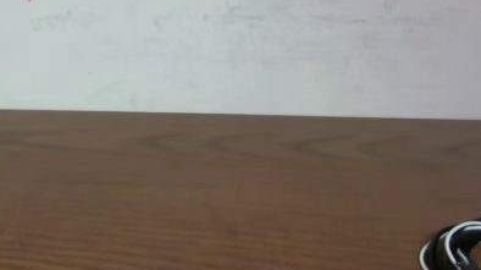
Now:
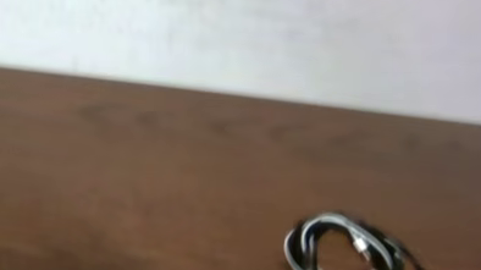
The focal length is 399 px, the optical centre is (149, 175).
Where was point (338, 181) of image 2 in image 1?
[468, 191]
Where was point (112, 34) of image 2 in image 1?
[171, 64]
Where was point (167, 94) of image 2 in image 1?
[235, 122]
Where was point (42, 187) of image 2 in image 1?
[102, 211]
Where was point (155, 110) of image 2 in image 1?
[224, 136]
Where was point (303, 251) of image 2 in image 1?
[456, 266]
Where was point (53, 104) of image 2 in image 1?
[112, 137]
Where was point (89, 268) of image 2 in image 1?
out of view
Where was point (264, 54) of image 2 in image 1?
[340, 67]
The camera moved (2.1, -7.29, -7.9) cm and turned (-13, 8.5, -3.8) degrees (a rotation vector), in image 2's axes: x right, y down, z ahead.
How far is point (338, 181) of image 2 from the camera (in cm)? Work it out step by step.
Same point in image 1: (468, 191)
Lens distortion: too large to triangulate
Estimated depth: about 55.5 cm
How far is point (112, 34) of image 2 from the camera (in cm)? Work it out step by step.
Same point in image 1: (171, 64)
Lens distortion: small
Corrected for the turn = (171, 64) rotated by (13, -8.5, 3.8) degrees = (122, -43)
Shift in y = -43 - 34 = -77 px
Pixels from centre = -43 - 175 = -218 px
Depth = (focal length * move down - pixels from centre * move ahead) / shift = (399 * (-7.29) - (-218) * (-7.9)) / (-77) = (-2908.71 - 1722.2) / (-77) = -4630.91 / (-77) = 60.1 cm
